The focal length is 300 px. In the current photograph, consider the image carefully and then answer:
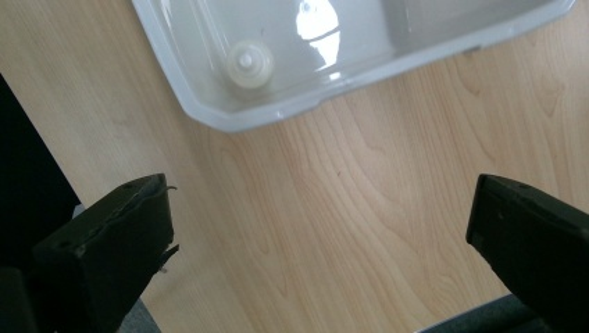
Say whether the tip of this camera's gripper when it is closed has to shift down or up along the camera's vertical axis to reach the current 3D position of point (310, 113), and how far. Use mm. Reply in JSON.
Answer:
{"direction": "up", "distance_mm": 51}

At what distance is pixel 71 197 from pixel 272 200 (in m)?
0.229

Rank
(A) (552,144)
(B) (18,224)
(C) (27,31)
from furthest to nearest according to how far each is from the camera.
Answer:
(B) (18,224)
(A) (552,144)
(C) (27,31)

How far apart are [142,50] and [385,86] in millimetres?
194

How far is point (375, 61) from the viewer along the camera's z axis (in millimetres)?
245

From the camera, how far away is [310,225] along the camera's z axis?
273mm

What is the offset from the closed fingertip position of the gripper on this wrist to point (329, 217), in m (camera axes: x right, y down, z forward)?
(0.024, 0.040, 0.161)

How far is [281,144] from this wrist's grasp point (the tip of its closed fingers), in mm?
145

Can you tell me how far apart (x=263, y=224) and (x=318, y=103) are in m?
0.115

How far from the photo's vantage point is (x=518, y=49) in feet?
0.840

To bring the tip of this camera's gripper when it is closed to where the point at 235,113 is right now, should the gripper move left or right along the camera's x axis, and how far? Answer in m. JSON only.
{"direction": "left", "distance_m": 0.056}

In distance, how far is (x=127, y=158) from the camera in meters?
0.244

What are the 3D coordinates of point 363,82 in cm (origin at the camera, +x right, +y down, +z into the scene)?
(5.7, -6.9, 24.8)

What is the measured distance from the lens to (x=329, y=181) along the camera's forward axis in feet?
0.871

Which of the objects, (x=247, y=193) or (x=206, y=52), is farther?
(x=247, y=193)

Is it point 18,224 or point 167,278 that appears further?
point 18,224

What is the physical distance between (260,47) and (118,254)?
0.667 feet

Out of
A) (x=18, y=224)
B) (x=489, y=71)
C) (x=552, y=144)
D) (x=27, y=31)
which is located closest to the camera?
(x=27, y=31)

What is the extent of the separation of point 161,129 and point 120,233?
0.636ft

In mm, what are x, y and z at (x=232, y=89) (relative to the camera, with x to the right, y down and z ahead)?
(-49, -61, 240)

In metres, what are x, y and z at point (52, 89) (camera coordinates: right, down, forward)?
(-0.184, -0.058, 0.228)

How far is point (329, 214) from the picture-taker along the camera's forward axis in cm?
27.2

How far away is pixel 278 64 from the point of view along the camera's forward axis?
0.783ft

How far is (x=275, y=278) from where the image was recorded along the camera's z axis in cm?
28.1

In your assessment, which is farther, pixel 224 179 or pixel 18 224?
pixel 18 224

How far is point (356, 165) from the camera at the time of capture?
264 mm

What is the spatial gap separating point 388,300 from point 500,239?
25.5cm
